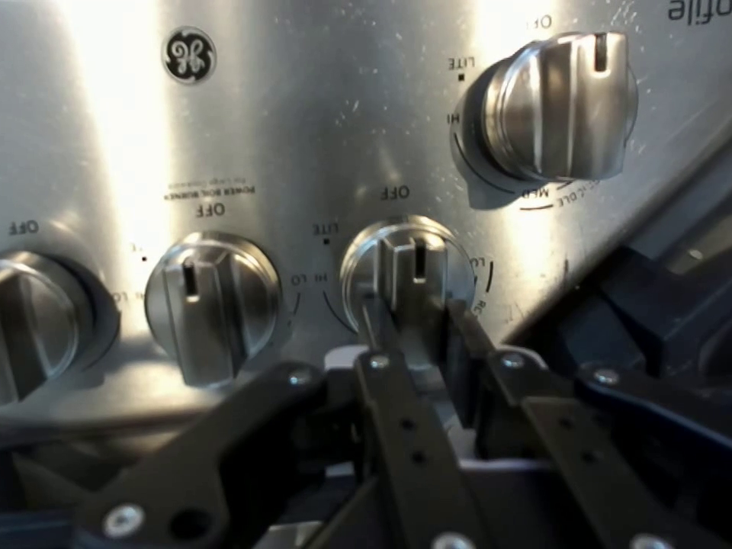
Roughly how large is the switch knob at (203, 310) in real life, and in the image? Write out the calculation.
Physical size ≈ 4.2 cm
Edges: (158, 342), (271, 265)
Size in the image = √((271 − 158)² + (342 − 265)²) = 137 px
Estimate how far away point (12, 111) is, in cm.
17.3
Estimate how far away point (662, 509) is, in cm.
7.5
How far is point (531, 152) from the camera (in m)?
0.161
